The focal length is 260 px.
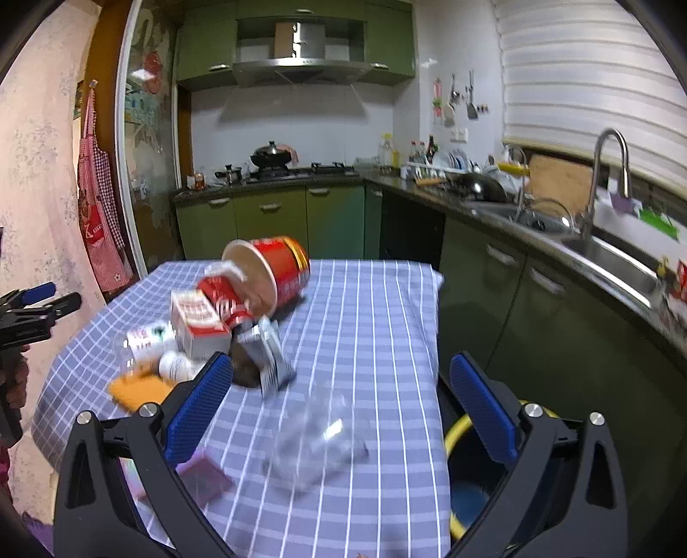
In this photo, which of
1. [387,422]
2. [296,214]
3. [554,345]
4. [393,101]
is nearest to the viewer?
[387,422]

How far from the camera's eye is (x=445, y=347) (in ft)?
3.390

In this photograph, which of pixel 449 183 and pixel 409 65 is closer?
pixel 449 183

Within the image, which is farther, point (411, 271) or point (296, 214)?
point (296, 214)

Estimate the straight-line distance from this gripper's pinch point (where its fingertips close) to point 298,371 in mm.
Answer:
215

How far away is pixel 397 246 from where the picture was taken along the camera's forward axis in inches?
53.65

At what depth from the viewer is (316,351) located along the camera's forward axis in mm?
355

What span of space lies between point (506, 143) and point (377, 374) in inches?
59.60

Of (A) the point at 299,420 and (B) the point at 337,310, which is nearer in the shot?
(A) the point at 299,420

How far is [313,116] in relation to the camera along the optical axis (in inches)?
71.92

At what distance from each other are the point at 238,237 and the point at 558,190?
5.952ft

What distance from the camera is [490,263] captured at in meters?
0.731

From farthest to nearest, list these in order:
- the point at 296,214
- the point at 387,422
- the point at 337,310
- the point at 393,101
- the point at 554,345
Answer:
the point at 393,101 → the point at 296,214 → the point at 554,345 → the point at 337,310 → the point at 387,422

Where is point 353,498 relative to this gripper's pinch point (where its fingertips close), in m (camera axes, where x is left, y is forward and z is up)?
(-0.010, 0.047, -0.156)

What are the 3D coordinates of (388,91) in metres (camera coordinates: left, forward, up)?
(-0.426, 1.854, 1.672)

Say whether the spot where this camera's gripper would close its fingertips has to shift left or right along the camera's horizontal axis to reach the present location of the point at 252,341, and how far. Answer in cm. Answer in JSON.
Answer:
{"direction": "left", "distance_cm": 9.9}

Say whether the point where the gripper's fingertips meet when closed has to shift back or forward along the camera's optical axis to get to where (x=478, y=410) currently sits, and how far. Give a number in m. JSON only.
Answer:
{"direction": "back", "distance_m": 0.048}

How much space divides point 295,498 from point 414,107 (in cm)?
221.1

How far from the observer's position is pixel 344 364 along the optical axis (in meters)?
0.334

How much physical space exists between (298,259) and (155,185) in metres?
1.346

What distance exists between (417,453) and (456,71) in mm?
1971

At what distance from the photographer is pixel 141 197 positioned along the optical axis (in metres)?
1.013

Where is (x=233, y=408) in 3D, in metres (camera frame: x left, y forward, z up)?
(0.124, 0.263, -0.147)

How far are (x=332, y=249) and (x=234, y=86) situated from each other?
156.2cm

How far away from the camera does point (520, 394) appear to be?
2.009ft

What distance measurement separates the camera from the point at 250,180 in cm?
159.9

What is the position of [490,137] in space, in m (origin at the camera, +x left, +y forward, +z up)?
(-0.862, 1.171, 0.826)
